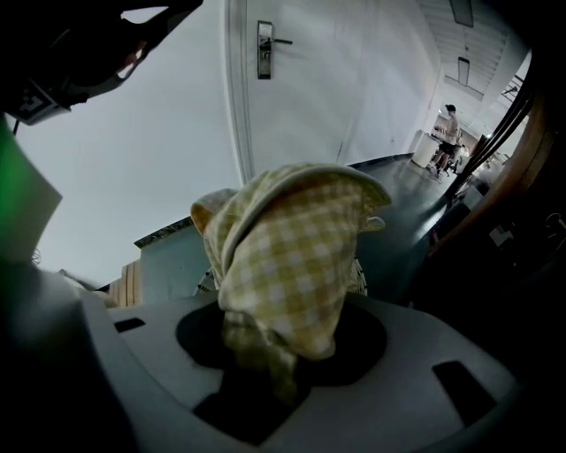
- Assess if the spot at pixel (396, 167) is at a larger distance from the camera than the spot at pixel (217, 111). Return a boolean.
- True
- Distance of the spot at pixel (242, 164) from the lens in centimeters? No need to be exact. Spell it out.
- Eighty centimetres.
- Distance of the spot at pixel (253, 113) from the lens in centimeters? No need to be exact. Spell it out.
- Sixty-one centimetres.
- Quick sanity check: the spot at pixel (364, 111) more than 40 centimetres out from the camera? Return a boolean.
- True
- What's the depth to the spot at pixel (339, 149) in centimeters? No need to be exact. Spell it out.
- One hundred fifteen centimetres.
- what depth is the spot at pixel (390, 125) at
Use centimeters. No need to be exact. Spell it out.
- One hundred twenty-three centimetres.
